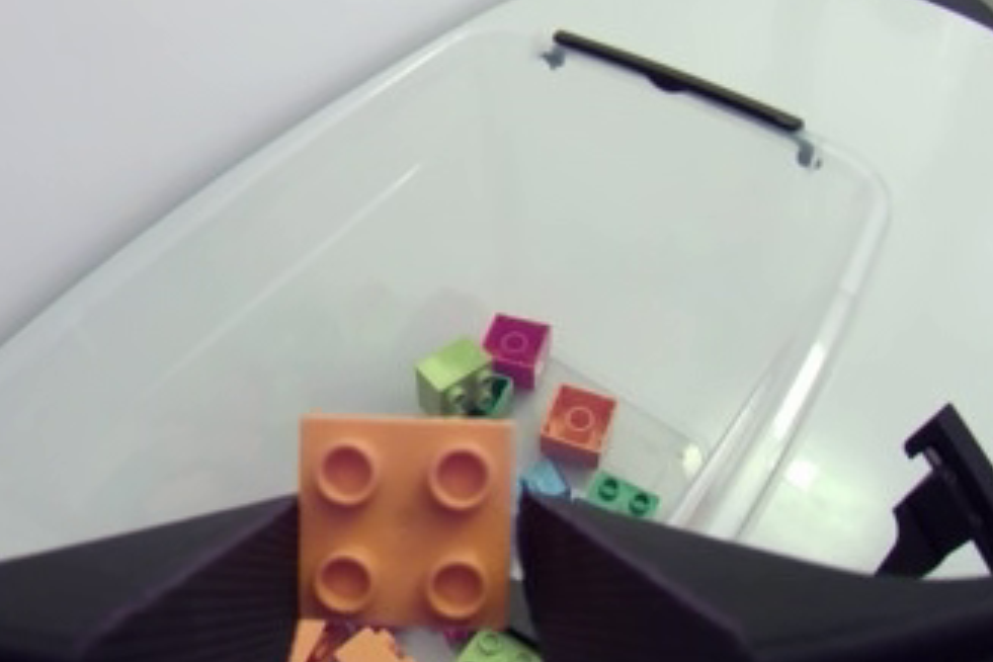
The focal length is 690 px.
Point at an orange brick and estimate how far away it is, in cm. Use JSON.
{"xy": [405, 481], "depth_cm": 9.6}
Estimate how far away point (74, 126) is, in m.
0.428
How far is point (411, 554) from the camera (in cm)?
9.2
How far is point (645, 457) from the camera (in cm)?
33.2
